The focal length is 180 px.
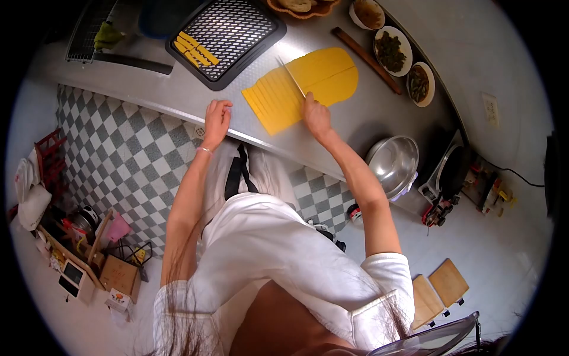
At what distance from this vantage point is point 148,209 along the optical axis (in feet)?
4.765

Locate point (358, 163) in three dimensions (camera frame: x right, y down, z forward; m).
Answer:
(0.164, -0.031, 0.367)

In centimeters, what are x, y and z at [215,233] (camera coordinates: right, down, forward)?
(-13.2, 10.9, 33.7)

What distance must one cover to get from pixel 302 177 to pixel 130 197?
5.527 ft

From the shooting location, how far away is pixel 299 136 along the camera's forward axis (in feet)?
1.714

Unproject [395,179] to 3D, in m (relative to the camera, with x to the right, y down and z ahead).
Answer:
(0.471, 0.006, 0.653)

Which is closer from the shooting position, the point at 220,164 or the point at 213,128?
the point at 213,128

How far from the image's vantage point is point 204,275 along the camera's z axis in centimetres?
18.8

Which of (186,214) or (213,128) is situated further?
(213,128)

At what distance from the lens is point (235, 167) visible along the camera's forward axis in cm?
48.8

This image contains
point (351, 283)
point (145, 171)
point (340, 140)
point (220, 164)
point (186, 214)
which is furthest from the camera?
point (145, 171)

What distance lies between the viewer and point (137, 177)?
4.167 ft

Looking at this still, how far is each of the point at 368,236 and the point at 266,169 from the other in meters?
0.354

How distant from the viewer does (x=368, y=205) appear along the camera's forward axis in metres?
0.341

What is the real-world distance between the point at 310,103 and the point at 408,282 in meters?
0.428

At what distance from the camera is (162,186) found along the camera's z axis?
131.9 centimetres

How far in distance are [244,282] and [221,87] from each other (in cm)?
44.3

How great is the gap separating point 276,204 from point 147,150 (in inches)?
51.99

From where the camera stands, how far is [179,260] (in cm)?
26.1

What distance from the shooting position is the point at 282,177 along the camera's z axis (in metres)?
0.549

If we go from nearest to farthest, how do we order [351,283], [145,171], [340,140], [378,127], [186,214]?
[351,283]
[186,214]
[340,140]
[378,127]
[145,171]

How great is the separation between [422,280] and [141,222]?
2653mm

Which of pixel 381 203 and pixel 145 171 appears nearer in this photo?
pixel 381 203
